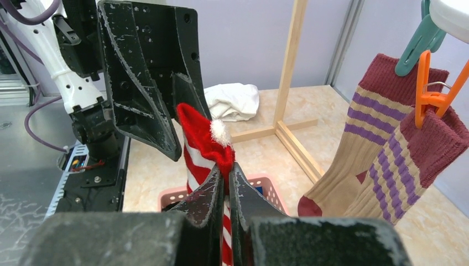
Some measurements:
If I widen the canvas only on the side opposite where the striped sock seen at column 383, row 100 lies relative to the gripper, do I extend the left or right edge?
Left.
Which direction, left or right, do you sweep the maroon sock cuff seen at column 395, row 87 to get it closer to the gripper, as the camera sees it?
Left.
